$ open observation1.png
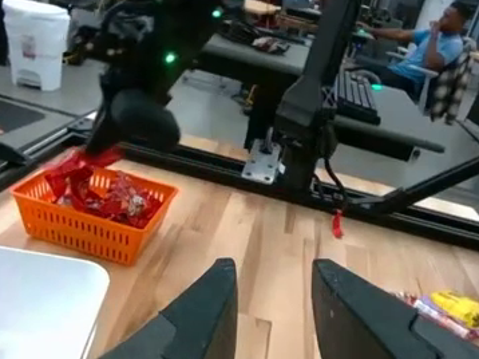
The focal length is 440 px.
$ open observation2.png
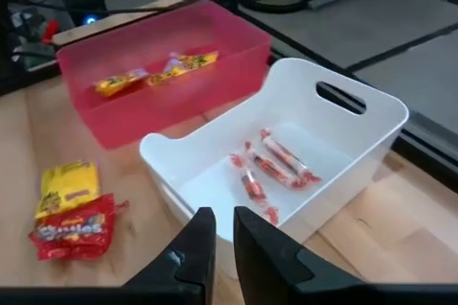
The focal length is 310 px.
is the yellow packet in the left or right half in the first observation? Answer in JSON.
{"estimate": "right"}
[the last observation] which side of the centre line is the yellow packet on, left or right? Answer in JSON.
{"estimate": "left"}
